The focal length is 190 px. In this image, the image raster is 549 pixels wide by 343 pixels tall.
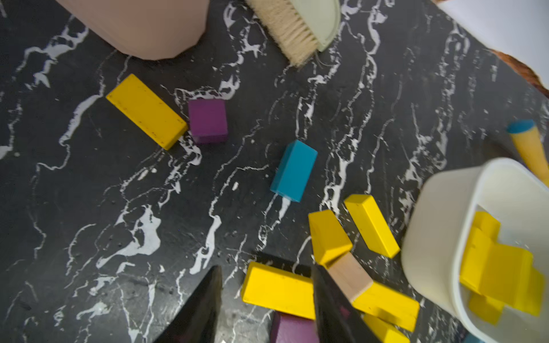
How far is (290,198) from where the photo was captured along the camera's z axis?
0.583 feet

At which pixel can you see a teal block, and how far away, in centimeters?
[294,171], 17.8 centimeters

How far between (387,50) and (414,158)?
13.7cm

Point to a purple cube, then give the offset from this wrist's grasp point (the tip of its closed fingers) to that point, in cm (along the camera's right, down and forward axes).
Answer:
(207, 120), offset (-5.1, -8.7, 6.5)

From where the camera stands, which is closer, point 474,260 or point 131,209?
point 131,209

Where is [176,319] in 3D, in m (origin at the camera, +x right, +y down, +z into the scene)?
(-0.028, 0.043, 0.058)

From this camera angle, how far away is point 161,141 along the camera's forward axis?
164 millimetres

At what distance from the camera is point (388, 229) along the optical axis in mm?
193

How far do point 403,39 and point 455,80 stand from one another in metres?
0.100

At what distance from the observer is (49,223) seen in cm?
15.2

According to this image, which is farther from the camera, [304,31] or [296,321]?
[304,31]

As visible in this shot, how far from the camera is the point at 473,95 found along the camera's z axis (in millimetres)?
282

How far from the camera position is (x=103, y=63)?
0.171 meters

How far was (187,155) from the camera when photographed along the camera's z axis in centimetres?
18.1

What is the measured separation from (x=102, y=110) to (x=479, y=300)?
45.6cm

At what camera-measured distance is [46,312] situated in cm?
14.7

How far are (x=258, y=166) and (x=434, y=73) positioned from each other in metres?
0.279

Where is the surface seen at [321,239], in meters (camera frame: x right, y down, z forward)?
(0.051, 0.065, 0.184)

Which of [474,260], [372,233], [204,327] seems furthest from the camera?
[474,260]
